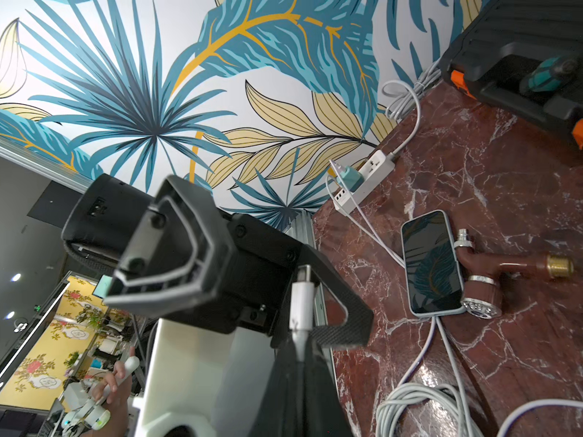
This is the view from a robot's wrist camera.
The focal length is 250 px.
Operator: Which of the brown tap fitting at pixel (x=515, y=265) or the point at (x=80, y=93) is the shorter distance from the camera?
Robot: The brown tap fitting at pixel (x=515, y=265).
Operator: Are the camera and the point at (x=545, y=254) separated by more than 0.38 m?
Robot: No.
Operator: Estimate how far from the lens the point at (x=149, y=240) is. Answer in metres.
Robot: Roughly 0.122 m.
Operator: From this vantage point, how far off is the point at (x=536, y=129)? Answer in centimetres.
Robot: Roughly 32.4 cm.
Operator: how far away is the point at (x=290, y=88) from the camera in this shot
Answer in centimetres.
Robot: Roughly 58.0 cm.
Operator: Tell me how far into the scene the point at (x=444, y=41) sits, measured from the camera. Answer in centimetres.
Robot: Roughly 53.7 cm.
